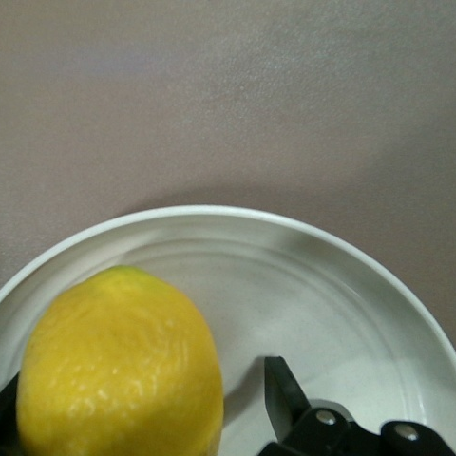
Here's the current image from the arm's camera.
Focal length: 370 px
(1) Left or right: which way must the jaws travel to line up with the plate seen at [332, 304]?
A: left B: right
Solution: B
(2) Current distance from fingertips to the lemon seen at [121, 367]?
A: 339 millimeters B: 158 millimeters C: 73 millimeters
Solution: C
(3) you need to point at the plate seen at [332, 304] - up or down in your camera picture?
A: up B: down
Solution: A
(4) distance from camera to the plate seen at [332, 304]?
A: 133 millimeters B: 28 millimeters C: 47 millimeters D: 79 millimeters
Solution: A
